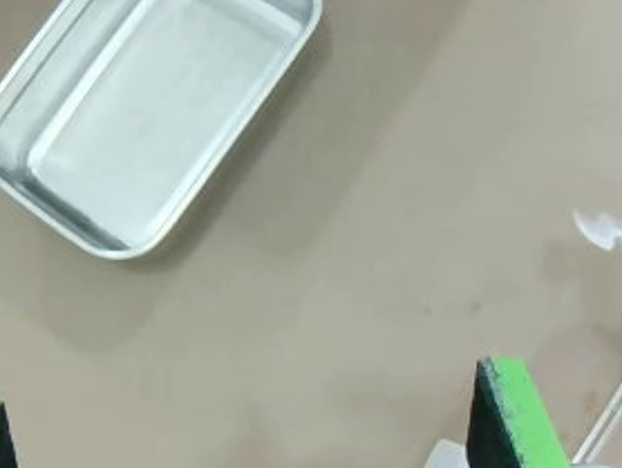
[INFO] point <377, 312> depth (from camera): 0.427 m
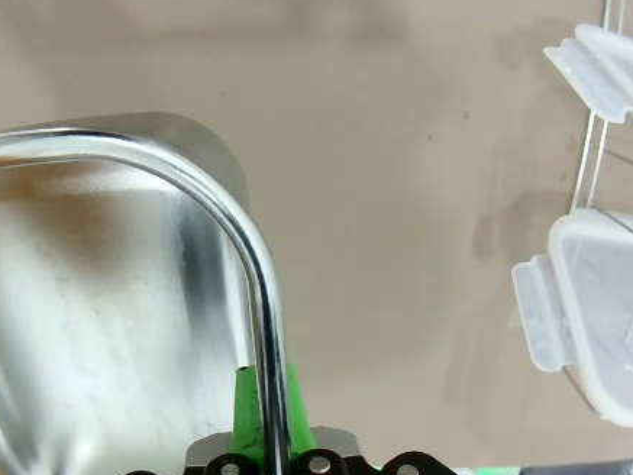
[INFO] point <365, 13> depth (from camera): 0.290 m
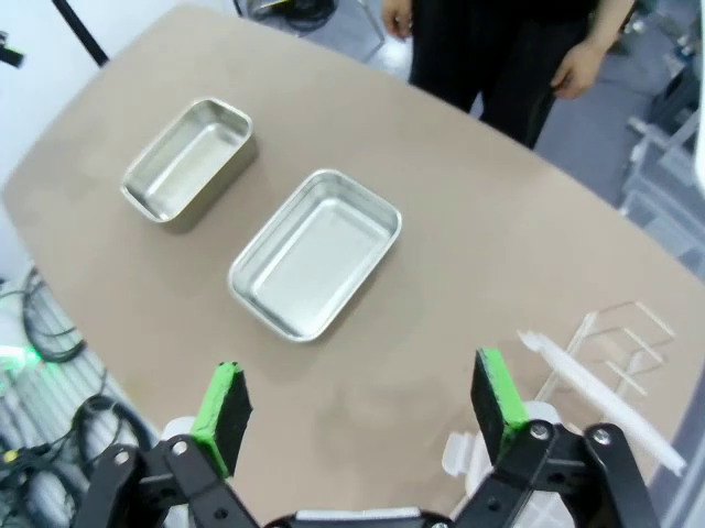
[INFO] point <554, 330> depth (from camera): 0.431 m
